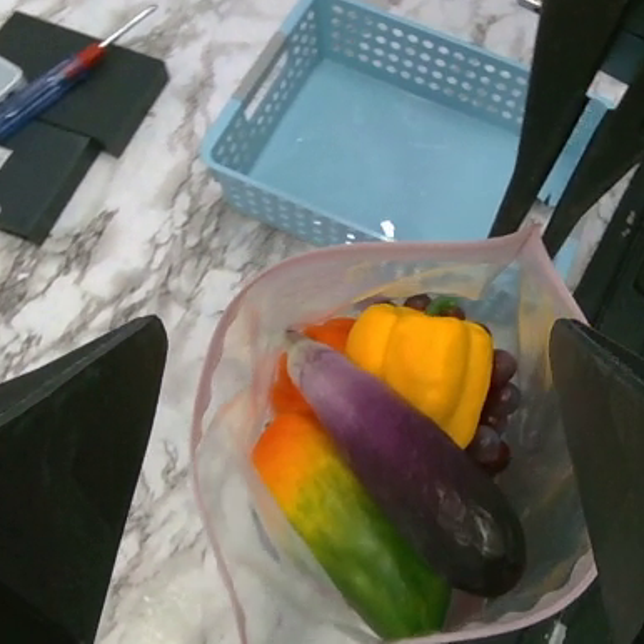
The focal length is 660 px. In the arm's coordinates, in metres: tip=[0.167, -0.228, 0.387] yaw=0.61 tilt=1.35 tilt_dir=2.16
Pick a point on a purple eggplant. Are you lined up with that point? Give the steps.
Purple eggplant: pixel (489, 548)
Spot straight below the gripper: (334, 507)
Offset right in the image ~ 0.046 m
Offset up in the image ~ -0.041 m
Image right, in the arm's axes = (cos(yaw), sin(yaw)) = (cos(0.61), sin(0.61)) = (0.820, 0.573)
Image up, in the arm's axes = (-sin(yaw), cos(yaw)) = (-0.573, 0.820)
Move = offset right * image right + offset up * image up = 0.046 * (0.820, 0.573) + (-0.041) * (-0.573, 0.820) = (0.061, -0.007) m
Goal = tip + move = (0.167, -0.228) + (0.061, -0.007) = (0.228, -0.235) m
Distance to move = sqrt(0.061**2 + (-0.007)**2) = 0.061 m
Lined up (within 0.02 m)? 0.061 >= 0.02, so no
